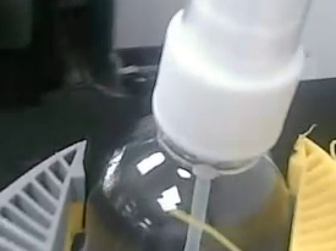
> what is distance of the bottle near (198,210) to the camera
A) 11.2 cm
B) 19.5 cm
A) 11.2 cm
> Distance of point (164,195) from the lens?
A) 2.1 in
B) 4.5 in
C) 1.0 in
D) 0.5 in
B) 4.5 in
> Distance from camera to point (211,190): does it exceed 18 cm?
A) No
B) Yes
A) No
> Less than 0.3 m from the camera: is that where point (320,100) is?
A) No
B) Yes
A) No
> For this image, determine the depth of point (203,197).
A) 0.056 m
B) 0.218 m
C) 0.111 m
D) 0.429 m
C) 0.111 m
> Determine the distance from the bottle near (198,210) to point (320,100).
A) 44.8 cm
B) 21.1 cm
A) 44.8 cm
